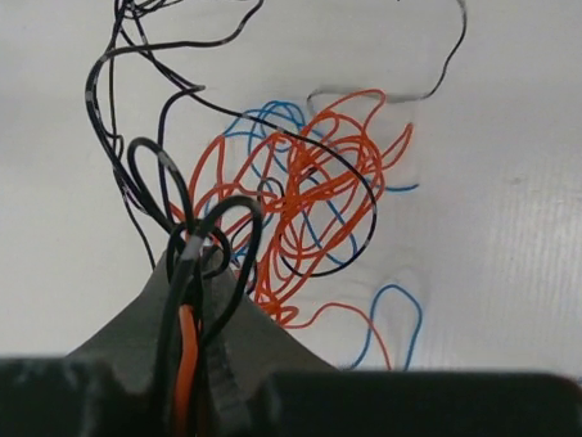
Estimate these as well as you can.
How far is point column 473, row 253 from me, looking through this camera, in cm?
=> 31.9 centimetres
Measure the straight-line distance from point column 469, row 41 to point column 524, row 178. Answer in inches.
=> 3.1 inches
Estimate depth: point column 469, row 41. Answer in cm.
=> 31.3 centimetres
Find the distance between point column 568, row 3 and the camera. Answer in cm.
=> 29.9 centimetres
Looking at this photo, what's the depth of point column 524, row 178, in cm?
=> 31.0 centimetres
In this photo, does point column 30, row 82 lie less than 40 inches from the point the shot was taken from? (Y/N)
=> Y
